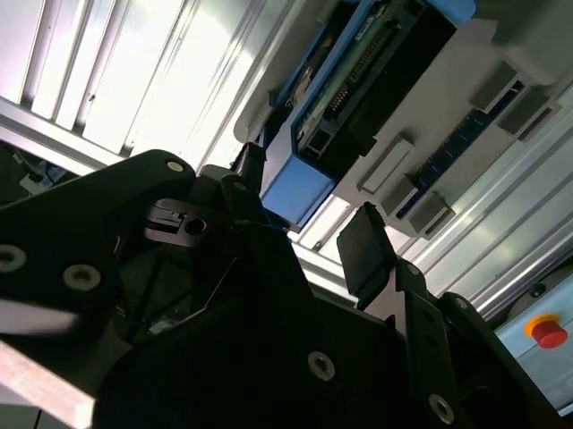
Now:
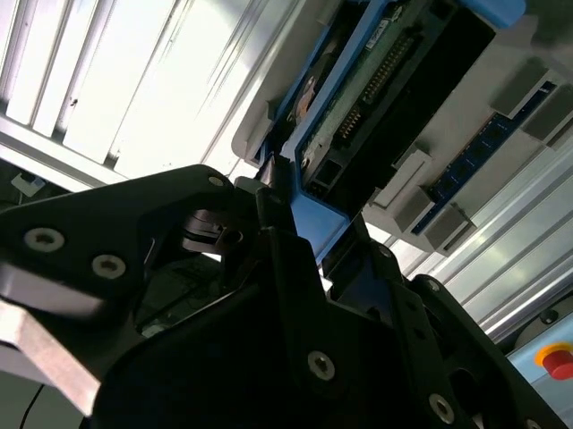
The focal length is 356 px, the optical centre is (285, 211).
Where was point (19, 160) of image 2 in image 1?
[43, 153]
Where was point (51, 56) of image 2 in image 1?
[72, 56]
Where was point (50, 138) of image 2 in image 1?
[71, 131]
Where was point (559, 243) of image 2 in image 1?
[543, 220]
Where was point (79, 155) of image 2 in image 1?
[97, 147]
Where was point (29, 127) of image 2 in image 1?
[52, 121]
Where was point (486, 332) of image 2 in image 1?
[479, 307]
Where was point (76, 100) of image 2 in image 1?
[94, 95]
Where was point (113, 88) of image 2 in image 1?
[127, 84]
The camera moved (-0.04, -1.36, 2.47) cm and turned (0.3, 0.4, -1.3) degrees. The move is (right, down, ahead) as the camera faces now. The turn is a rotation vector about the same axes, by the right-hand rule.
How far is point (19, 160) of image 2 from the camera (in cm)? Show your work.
Match in image 1: (43, 153)
Lens distortion: small
With the camera's turn undone = (43, 153) rotated by (-0.3, -0.4, 1.3) degrees = (41, 149)
Parallax in x = 41 − 19 = 22 px
Pixels from centre = 41 − 285 = -244 px
Depth = (focal length × move right − pixels from centre × move ahead) / parallax = (356 × (-0.04) − (-244) × 2.47) / 22 = (-14.24 − (-602.68)) / 22 = 588.44 / 22 = 26.7 cm
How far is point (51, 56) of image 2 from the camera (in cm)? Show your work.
Match in image 1: (72, 56)
Lens distortion: small
With the camera's turn undone = (72, 56) rotated by (-0.3, -0.4, 1.3) degrees = (73, 53)
Parallax in x = 73 − 51 = 22 px
Pixels from centre = 73 − 285 = -212 px
Depth = (focal length × move right − pixels from centre × move ahead) / parallax = (356 × (-0.04) − (-212) × 2.47) / 22 = (-14.24 − (-523.64)) / 22 = 509.4 / 22 = 23.2 cm
